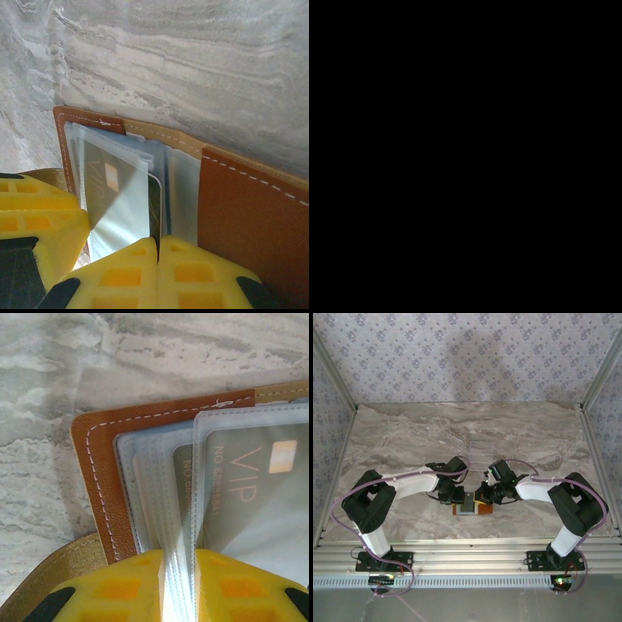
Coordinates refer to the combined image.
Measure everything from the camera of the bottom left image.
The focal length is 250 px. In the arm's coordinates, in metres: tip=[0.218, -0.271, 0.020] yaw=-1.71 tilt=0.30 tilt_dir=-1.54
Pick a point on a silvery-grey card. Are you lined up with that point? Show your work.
Silvery-grey card: pixel (255, 500)
Spot straight below the gripper: (179, 562)
Gap right in the picture ≈ 0.027 m
Gap up in the picture ≈ 0.023 m
Picture right, in the arm's axes = (cos(yaw), sin(yaw)) = (cos(-1.71), sin(-1.71)) = (-0.139, -0.990)
Picture up, in the arm's axes = (-sin(yaw), cos(yaw)) = (0.990, -0.139)
Move = gap right * picture right + gap up * picture up = 0.027 * (-0.139, -0.990) + 0.023 * (0.990, -0.139) = (0.019, -0.030) m
Target = tip + move = (0.218, -0.271) + (0.019, -0.030) = (0.237, -0.301) m
Distance to move = sqrt(0.019^2 + (-0.030)^2) = 0.036 m
Lined up (within 0.02 m)? 0.036 >= 0.02, so no
